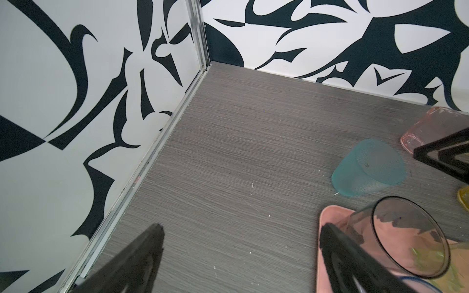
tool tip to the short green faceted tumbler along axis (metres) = 0.159
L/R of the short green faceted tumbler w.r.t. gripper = right
